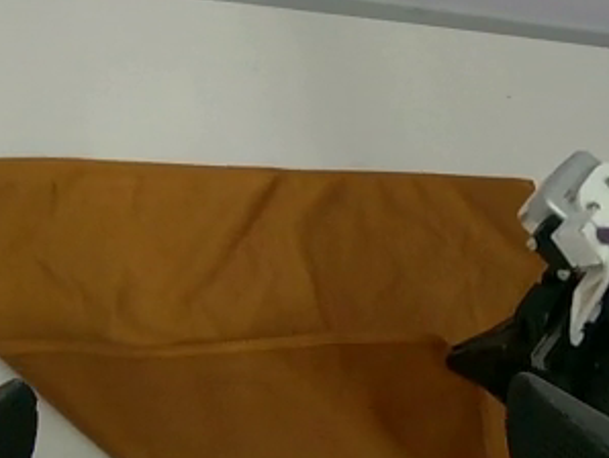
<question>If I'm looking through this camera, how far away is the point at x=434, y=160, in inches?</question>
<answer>Around 28.0 in.</answer>
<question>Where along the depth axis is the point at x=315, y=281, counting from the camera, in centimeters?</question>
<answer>Around 59.7 cm.</answer>
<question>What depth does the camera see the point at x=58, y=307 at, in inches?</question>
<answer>Around 20.0 in.</answer>
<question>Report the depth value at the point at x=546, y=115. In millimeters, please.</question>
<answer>Around 805 mm.</answer>
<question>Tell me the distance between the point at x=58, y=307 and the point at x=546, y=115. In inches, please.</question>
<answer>Around 20.5 in.</answer>
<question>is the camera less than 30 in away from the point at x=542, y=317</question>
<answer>Yes.</answer>
